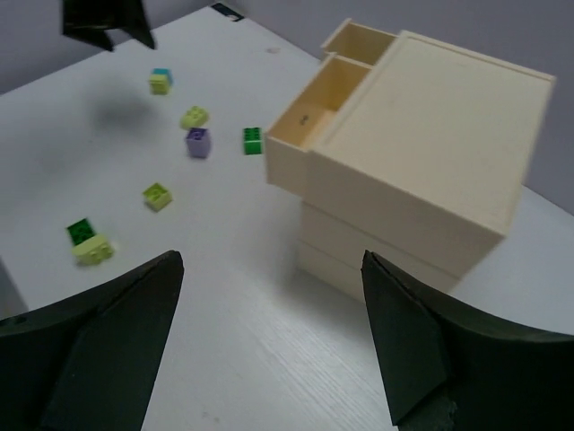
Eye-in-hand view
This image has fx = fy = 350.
Tell me whether the chest seen at (430, 153) is left or right of the end effector.
1. left 2. right

2. right

How far ahead of the fingertips, in the direction they point, is the chest seen at (430, 153)?
1. 25.8 centimetres 2. 15.7 centimetres 3. 69.5 centimetres 4. 42.4 centimetres

2. 15.7 centimetres

